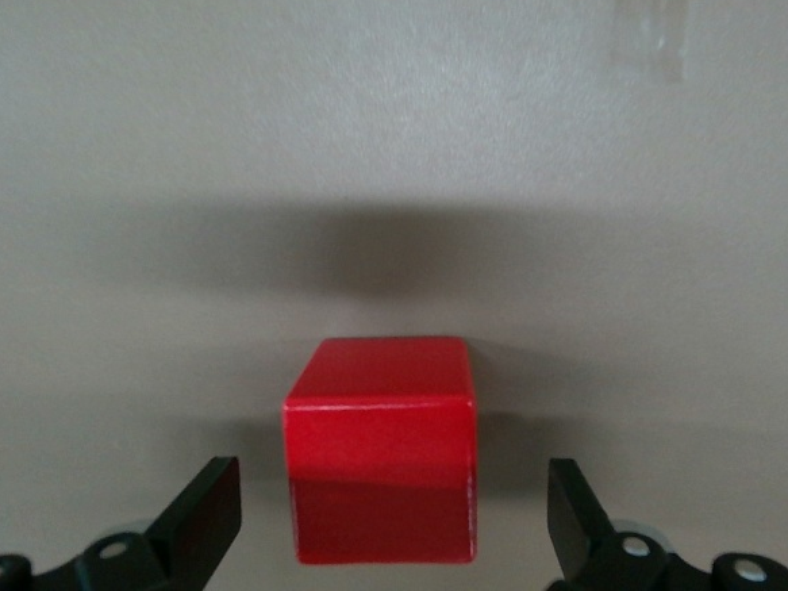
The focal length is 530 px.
[request] From the tips of the fingers, how far is it to the red block at pixel (381, 465)? A rough figure will do.
[reply] The fingertips are 0.03 metres from the red block at pixel (381, 465).
